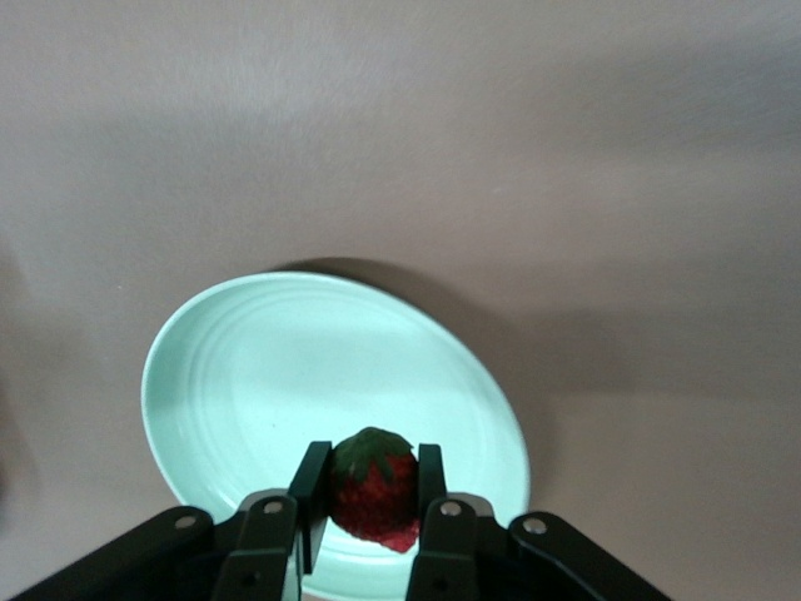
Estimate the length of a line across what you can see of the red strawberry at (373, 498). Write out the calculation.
Physical size ~ 3.2 cm
Opposite edges: (373, 428), (373, 541)
Size in pixels = 541 - 428 = 113 px
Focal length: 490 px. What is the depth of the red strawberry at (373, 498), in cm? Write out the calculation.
Distance from the camera = focal length * physical size / size in pixels = 490 * 3.2 / 113 = 13.9 cm
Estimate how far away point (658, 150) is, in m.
0.18
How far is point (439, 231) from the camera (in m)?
0.21
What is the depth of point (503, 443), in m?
0.22
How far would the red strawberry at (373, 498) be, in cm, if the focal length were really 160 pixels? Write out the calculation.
Distance from the camera = focal length * physical size / size in pixels = 160 * 3.2 / 113 = 4.5 cm
